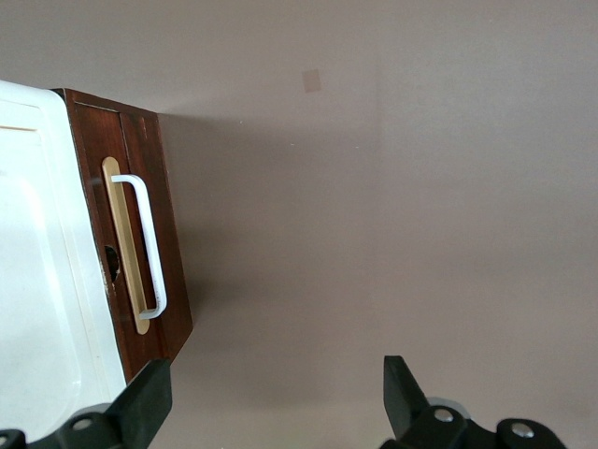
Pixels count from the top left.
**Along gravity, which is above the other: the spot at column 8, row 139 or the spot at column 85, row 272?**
The spot at column 8, row 139 is higher.

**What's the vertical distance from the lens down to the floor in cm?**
It's 55.2 cm up.

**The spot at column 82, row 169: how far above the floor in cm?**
It's 20.3 cm up.

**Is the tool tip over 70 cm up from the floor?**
no

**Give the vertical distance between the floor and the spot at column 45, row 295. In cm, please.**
Its height is 28.4 cm.

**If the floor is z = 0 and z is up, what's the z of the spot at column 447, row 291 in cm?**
It's 0.0 cm up.

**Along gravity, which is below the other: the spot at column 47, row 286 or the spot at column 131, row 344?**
It's the spot at column 131, row 344.

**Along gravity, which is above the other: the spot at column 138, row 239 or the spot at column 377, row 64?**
The spot at column 138, row 239 is higher.

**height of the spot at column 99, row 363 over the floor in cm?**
Its height is 24.8 cm.

